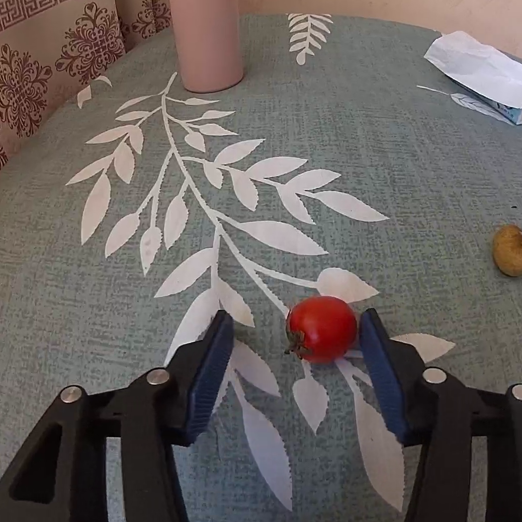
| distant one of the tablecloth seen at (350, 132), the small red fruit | tablecloth |
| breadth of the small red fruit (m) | 0.028 |
